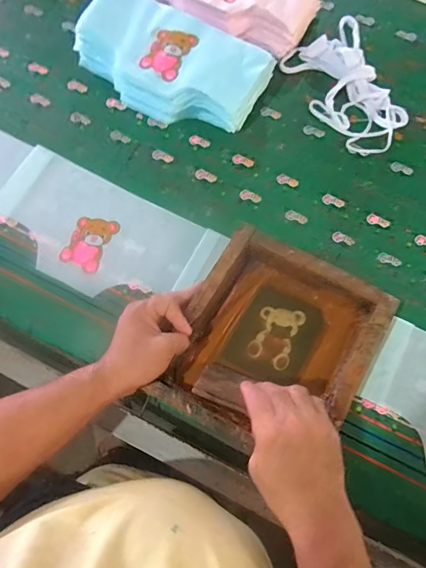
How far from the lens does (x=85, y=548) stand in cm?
30.5

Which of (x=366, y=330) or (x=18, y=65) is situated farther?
(x=18, y=65)

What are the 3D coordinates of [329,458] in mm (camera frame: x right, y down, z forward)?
(112, 168, 383)

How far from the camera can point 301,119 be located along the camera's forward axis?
2.250 feet

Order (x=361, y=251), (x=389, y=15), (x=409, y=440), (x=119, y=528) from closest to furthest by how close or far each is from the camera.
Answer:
(x=119, y=528), (x=409, y=440), (x=361, y=251), (x=389, y=15)

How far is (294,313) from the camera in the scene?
57.9 cm

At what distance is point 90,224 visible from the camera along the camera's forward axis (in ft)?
2.06

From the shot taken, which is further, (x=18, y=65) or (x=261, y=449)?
(x=18, y=65)

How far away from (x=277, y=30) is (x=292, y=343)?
51.9cm

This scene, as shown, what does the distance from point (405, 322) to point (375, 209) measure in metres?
0.18

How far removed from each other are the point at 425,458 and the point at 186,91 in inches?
24.06

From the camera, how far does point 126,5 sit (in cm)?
69.1

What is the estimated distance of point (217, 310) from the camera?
1.895 feet

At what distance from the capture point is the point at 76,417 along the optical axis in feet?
1.44

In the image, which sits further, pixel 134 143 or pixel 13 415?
pixel 134 143

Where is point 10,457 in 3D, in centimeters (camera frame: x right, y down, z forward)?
(-19.6, 16.9, 39.9)

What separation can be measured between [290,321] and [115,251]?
273 millimetres

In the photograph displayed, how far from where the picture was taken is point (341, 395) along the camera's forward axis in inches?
19.54

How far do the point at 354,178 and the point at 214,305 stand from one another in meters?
0.30

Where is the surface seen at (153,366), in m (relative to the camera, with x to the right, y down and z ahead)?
(-0.069, 0.097, 0.480)

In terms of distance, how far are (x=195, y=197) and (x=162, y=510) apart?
44.4 centimetres

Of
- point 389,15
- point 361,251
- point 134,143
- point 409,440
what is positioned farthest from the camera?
point 389,15

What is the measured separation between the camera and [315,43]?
722mm
